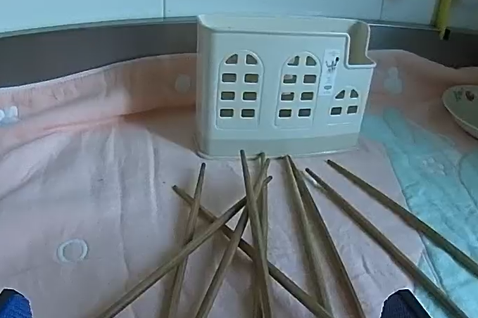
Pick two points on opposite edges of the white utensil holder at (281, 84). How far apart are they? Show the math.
Actual size ≈ 15.3 cm
Edge pixels: (284, 154), (286, 17)
Apparent size = √((286 − 284)² + (154 − 17)²) = 137 px
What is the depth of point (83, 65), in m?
0.514
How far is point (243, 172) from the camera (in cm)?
42.8
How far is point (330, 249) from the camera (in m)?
0.349
